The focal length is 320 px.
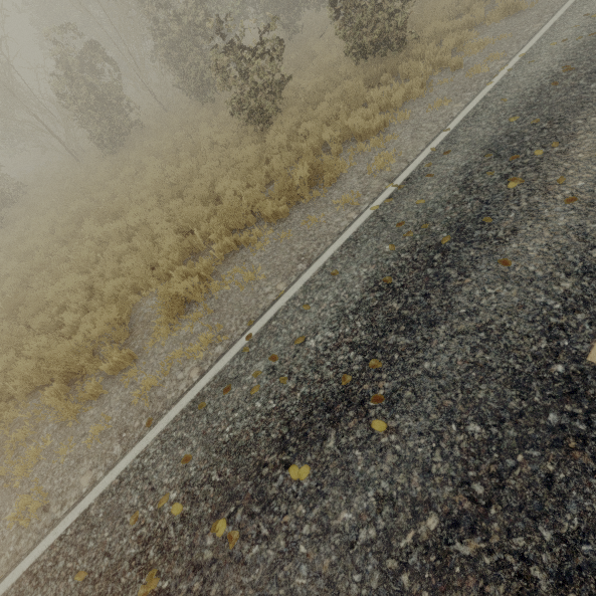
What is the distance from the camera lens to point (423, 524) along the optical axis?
2.63m

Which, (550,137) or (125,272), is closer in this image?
(550,137)

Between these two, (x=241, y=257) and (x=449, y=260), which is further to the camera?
(x=241, y=257)

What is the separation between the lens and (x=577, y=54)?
21.1 ft

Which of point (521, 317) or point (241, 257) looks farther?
point (241, 257)

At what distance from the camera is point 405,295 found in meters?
4.20

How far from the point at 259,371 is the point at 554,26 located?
1054 centimetres

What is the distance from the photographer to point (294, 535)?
291cm

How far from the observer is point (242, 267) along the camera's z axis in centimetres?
630

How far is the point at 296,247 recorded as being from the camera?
20.2ft

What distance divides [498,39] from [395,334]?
9.96 m

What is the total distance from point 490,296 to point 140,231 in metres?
9.19

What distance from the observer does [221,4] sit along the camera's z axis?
1511cm

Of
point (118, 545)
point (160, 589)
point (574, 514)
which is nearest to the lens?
point (574, 514)

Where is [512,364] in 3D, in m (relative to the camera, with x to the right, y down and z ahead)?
(2.10, 0.65, 3.16)

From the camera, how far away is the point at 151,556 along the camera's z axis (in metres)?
3.30

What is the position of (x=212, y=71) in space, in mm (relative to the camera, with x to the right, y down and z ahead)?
(-2536, -6706, 9588)

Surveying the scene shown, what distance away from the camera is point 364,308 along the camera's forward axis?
4341 mm

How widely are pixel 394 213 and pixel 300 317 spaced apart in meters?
2.45

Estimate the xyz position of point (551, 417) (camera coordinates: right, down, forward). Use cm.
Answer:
(218, 103, 277)

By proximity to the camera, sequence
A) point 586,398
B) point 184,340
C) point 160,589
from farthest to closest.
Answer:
point 184,340 → point 160,589 → point 586,398

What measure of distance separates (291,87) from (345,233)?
9.76 m

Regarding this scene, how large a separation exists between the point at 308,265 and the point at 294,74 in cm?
1237
